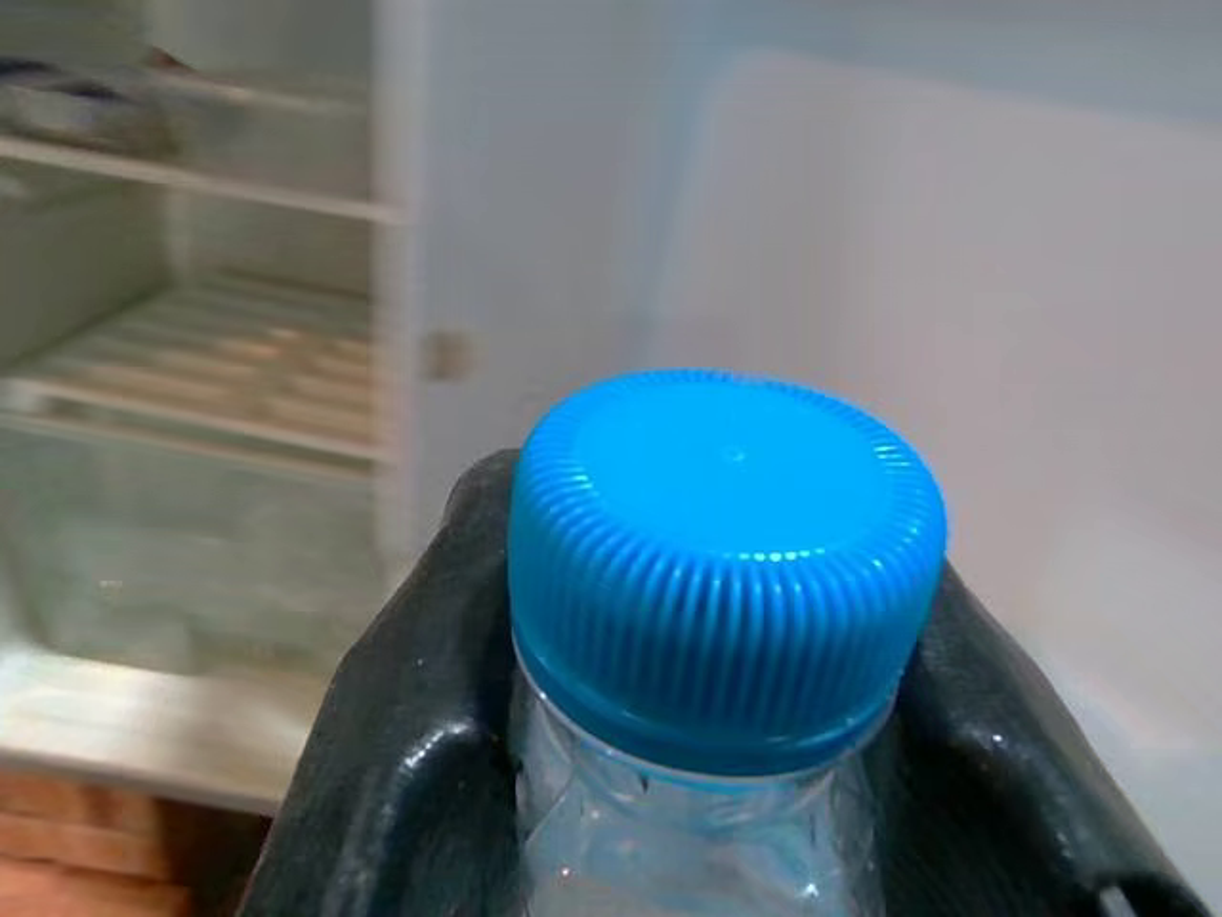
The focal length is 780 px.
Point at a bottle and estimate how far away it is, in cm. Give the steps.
Location: (728, 539)
Edge pixels: (514, 643), (913, 643)
Size in the image = 913 - 514 = 399 px
Physical size ~ 3.1 cm
Depth = focal length * physical size / size in the image = 780 * 3.1 / 399 = 6.1 cm
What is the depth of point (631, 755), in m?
0.058
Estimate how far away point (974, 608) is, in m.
0.070
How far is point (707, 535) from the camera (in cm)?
5.6
